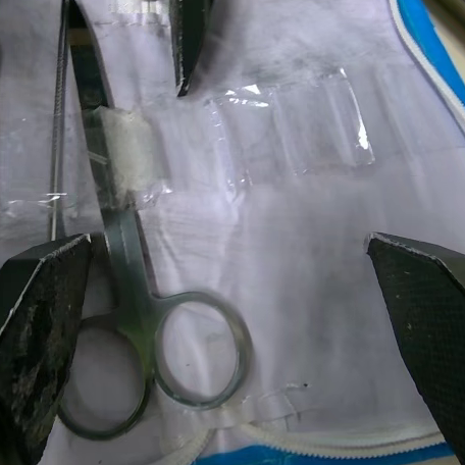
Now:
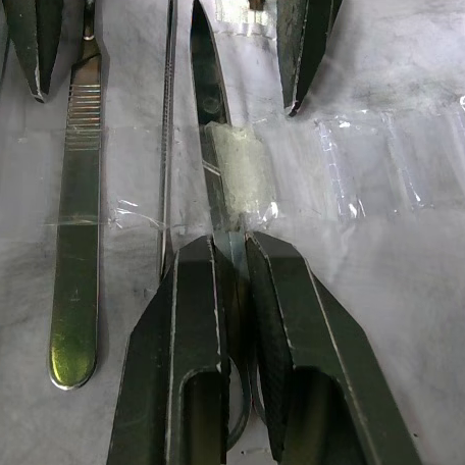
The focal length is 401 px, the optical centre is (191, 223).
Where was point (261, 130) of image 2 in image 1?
[151, 111]
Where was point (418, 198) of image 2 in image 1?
[300, 164]
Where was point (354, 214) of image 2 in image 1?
[242, 184]
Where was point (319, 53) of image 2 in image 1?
[199, 30]
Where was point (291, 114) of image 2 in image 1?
[180, 94]
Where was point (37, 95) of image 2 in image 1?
out of view
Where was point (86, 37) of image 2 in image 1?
out of view
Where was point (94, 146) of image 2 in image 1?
out of view
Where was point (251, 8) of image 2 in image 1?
out of view
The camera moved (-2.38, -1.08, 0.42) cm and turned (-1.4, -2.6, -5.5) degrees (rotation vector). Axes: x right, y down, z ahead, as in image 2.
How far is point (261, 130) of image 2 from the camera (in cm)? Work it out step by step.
In image 1: (151, 111)
Lens distortion: small
With the camera's turn undone = (151, 111) rotated by (1.4, 2.6, 5.5) degrees = (180, 98)
Shift in x = 180 - 261 = -81 px
Pixels from centre = 180 - 191 = -11 px
Depth = (focal length * move right - pixels from centre * move ahead) / shift = (401 * (-2.38) - (-11) * 0.42) / (-81) = (-954.38 - (-4.62)) / (-81) = -949.76 / (-81) = 11.7 cm
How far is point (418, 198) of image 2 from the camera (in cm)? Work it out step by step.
In image 1: (300, 164)
Lens distortion: small
With the camera's turn undone = (300, 164) rotated by (1.4, 2.6, 5.5) degrees = (326, 165)
Shift in x = 326 - 418 = -92 px
Pixels from centre = 326 - 191 = 135 px
Depth = (focal length * move right - pixels from centre * move ahead) / shift = (401 * (-2.38) - 135 * 0.42) / (-92) = (-954.38 - 56.7) / (-92) = -1011.08 / (-92) = 11.0 cm
